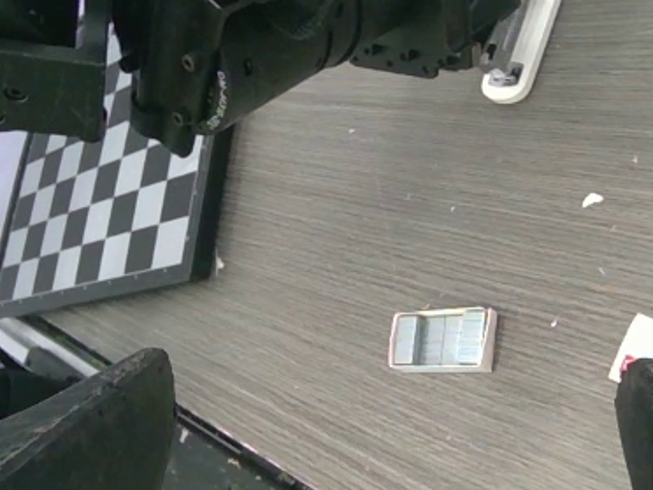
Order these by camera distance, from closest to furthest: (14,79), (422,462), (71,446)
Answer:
(71,446)
(14,79)
(422,462)

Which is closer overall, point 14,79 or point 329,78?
point 14,79

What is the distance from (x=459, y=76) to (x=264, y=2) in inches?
9.39

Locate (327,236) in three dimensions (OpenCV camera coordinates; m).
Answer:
(0.002, -0.005, 0.479)

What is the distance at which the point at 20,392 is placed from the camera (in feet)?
1.84

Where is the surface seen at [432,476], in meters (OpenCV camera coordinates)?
(0.053, 0.116, 0.370)

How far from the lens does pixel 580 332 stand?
0.34 m

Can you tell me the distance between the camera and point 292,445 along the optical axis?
0.44m

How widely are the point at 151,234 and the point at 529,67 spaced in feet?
1.01

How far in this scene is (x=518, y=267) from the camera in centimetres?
37.4

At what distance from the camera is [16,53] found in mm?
221

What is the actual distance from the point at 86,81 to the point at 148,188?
0.38 metres

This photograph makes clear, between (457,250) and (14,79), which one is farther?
(457,250)

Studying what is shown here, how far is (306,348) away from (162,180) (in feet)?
0.68

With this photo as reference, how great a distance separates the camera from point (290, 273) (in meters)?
0.49

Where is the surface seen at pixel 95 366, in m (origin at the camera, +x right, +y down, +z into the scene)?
(-0.181, 0.097, 0.619)

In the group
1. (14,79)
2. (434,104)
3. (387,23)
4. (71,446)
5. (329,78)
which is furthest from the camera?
(329,78)

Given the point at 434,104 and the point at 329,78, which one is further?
the point at 329,78

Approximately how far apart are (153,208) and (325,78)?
0.545ft

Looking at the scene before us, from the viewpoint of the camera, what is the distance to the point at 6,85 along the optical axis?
230 mm

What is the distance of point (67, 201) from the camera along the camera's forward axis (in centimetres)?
69.0

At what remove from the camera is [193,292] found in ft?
1.83

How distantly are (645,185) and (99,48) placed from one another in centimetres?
24.1
